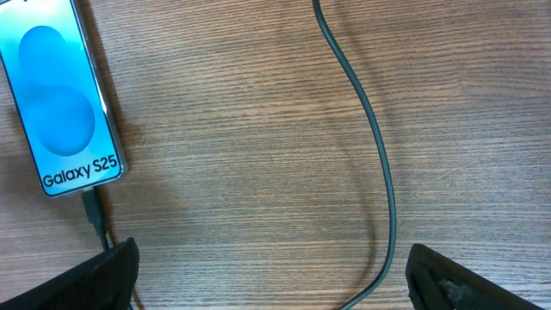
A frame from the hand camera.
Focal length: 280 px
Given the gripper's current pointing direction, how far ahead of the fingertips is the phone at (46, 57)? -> about 0.14 meters
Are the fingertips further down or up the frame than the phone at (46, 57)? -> down
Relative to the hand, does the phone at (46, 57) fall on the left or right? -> left
